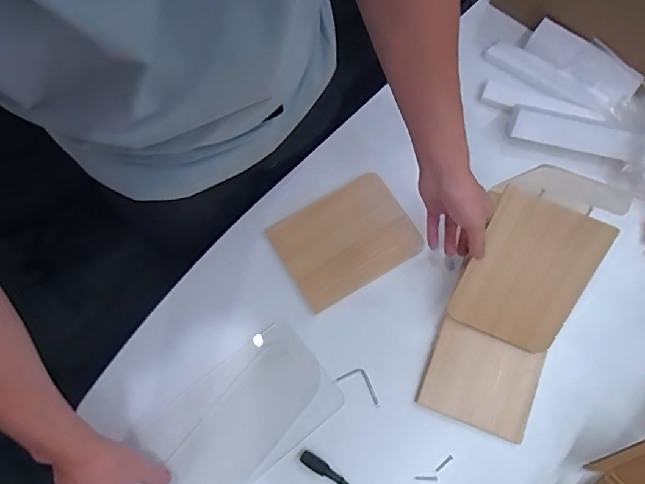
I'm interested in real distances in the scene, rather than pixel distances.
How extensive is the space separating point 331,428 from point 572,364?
14.80 inches

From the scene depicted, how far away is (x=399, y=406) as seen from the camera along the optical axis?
0.65 meters

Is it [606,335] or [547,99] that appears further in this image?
[547,99]

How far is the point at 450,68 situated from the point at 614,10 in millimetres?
489

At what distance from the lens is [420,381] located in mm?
664

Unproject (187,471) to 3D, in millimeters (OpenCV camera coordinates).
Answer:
(-179, 305, 622)

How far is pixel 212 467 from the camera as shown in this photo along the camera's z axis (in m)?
0.62

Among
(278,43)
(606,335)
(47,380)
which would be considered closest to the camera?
(278,43)

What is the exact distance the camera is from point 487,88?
2.716ft

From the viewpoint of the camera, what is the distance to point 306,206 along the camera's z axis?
77.4cm

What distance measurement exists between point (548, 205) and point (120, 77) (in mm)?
519

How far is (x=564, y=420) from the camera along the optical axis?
645 mm

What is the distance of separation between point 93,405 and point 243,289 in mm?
249

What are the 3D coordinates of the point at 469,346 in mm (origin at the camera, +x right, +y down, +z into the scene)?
(213, 152, 664)

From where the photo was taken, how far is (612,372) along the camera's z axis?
68.0 centimetres

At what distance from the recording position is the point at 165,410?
65.2 centimetres

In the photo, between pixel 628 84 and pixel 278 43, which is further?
pixel 628 84

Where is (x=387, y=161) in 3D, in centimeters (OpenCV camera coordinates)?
(10.6, -12.9, 76.2)

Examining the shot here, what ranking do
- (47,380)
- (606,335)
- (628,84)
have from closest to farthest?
(47,380), (606,335), (628,84)

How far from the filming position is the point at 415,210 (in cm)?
74.1

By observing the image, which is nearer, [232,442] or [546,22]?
[232,442]

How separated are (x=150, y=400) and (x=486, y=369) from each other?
0.47 metres

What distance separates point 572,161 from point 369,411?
514mm
